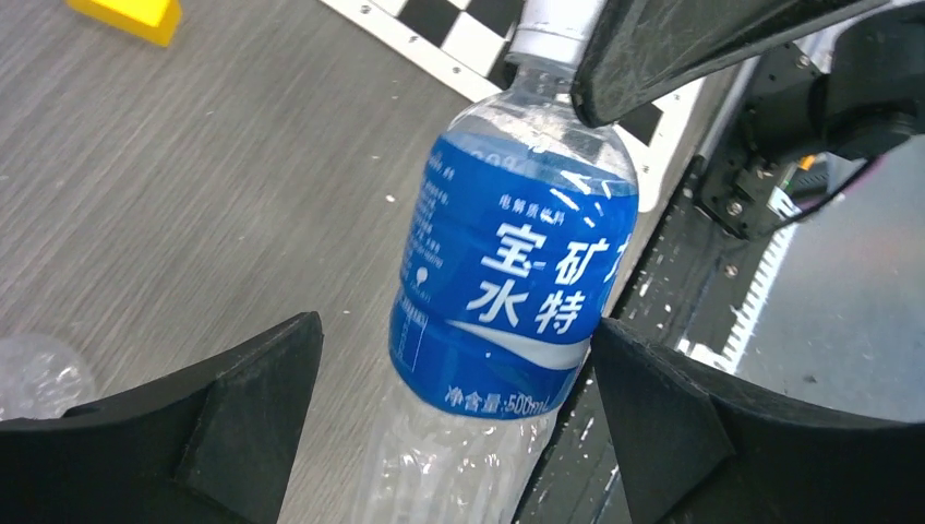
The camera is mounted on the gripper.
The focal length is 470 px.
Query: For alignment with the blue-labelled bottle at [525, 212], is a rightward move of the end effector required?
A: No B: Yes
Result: B
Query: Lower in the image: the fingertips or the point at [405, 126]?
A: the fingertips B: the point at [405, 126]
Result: A
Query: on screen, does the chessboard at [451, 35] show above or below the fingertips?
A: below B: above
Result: B
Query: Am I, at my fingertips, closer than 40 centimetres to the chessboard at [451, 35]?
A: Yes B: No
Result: A
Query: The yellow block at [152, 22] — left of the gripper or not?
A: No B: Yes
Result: B
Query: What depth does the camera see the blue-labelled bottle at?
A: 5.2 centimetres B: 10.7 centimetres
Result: B
